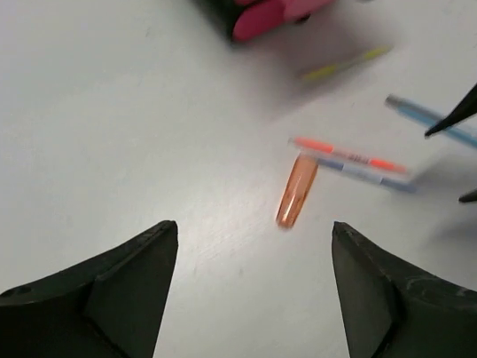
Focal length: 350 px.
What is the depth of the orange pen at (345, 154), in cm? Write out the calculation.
Physical span ≈ 14.4 cm
Opposite edges: (292, 139), (405, 171)
Span in pixels = sqrt((405 - 292)^2 + (171 - 139)^2) = 117 px
Distance = focal length * physical span / span in pixels = 350 * 14.4 / 117 = 43.1 cm
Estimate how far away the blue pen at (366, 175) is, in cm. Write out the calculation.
Physical span ≈ 12.3 cm
Opposite edges: (317, 160), (414, 190)
Span in pixels = sqrt((414 - 317)^2 + (190 - 160)^2) = 102 px
Distance = focal length * physical span / span in pixels = 350 * 12.3 / 102 = 42.2 cm
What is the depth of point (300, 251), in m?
0.38
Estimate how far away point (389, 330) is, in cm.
7.9
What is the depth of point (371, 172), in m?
0.42
